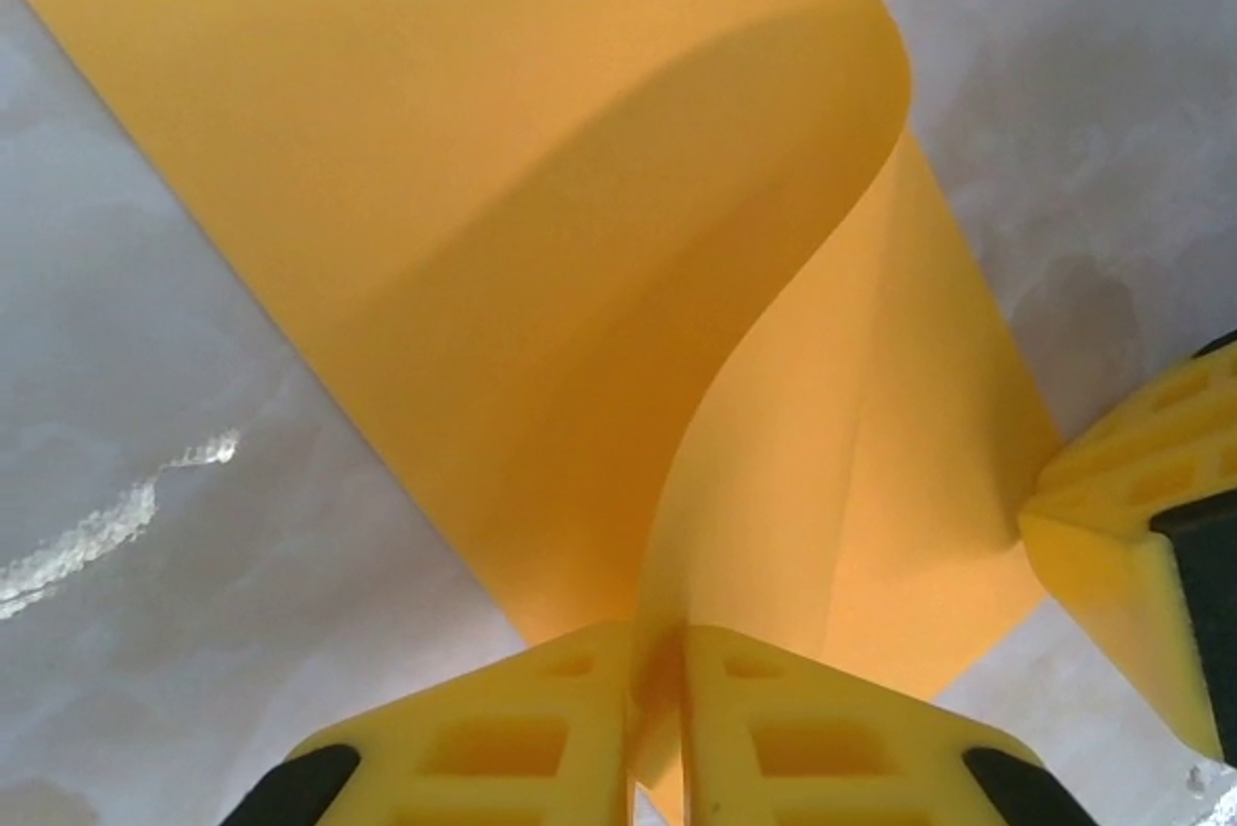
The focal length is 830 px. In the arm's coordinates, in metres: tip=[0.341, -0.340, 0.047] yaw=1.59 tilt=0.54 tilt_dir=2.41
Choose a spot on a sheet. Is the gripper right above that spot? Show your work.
Sheet: at (525, 168)
Going straight down, the gripper lands at: (586, 582)
Gap right in the image ≈ -0.009 m
Gap up in the image ≈ 0.059 m
Image right, in the arm's axes = (cos(yaw), sin(yaw)) = (cos(1.59), sin(1.59)) = (-0.019, 1.000)
Image up, in the arm's axes = (-sin(yaw), cos(yaw)) = (-1.000, -0.019)
Move = gap right × image right + gap up × image up = -0.009 × (-0.019, 1.000) + 0.059 × (-1.000, -0.019) = (-0.059, -0.010) m
New position = tip + move = (0.341, -0.340) + (-0.059, -0.010) = (0.282, -0.350) m
Length of the move = √((-0.059)² + (-0.010)²) = 0.060 m
Lined up (within 0.02 m)? 0.060 ≥ 0.02, so no
